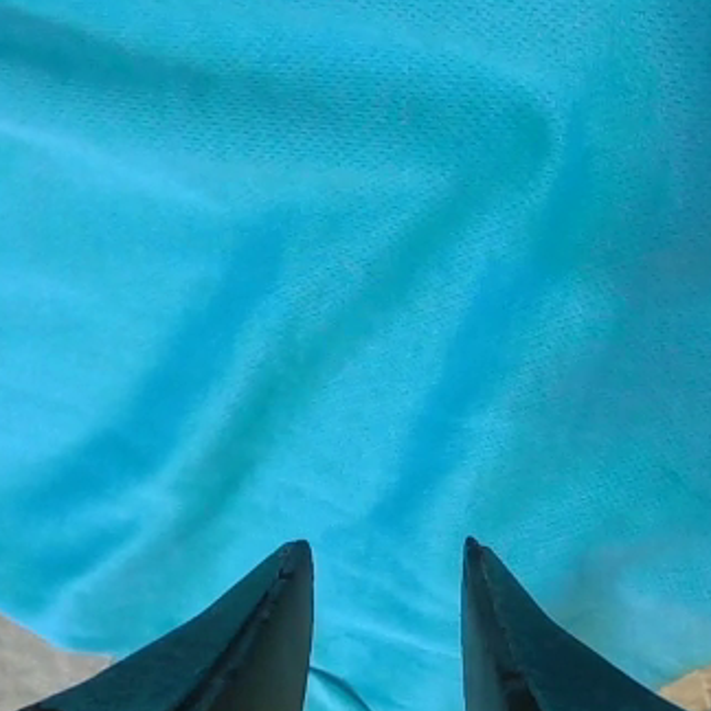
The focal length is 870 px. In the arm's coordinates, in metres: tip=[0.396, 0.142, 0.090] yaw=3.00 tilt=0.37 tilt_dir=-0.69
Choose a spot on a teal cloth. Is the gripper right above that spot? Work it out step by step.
Teal cloth: at (354, 264)
Going straight down, the gripper lands at: (492, 345)
Error right in the picture: about -0.034 m
Error up in the picture: about 0.015 m
Picture right, in the arm's axes = (cos(yaw), sin(yaw)) = (cos(3.00), sin(3.00)) = (-0.990, 0.141)
Picture up, in the arm's axes = (-sin(yaw), cos(yaw)) = (-0.141, -0.990)
Move = error right * picture right + error up * picture up = -0.034 * (-0.990, 0.141) + 0.015 * (-0.141, -0.990) = (0.032, -0.020) m
Target = tip + move = (0.396, 0.142) + (0.032, -0.020) = (0.428, 0.122) m
Distance to move = sqrt(0.032^2 + (-0.020)^2) = 0.038 m
Lined up (within 0.02 m)? 0.038 >= 0.02, so no
